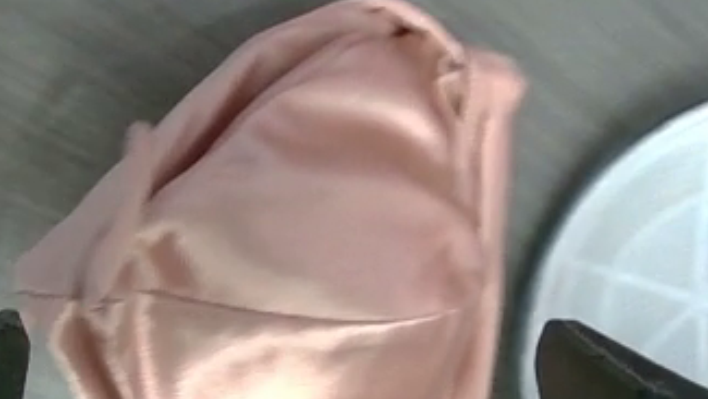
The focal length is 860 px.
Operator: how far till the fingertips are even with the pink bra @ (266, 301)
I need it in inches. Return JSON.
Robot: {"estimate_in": 0.9}
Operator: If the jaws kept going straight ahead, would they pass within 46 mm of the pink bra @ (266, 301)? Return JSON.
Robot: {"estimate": true}
